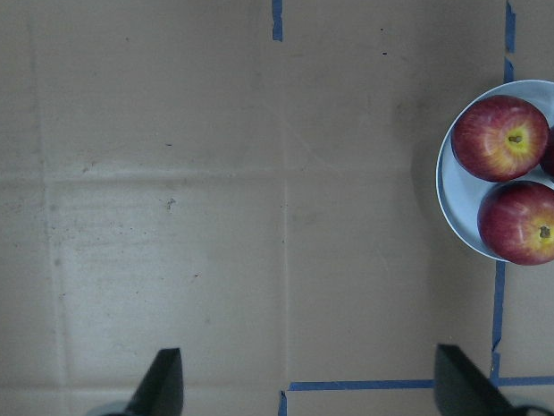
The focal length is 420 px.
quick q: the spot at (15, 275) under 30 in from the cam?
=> yep
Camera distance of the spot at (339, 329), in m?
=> 0.457 m
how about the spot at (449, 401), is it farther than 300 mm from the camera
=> nope
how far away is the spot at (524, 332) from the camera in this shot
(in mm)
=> 460 mm
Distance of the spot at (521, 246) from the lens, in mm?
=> 380 mm
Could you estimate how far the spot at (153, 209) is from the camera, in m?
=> 0.440 m
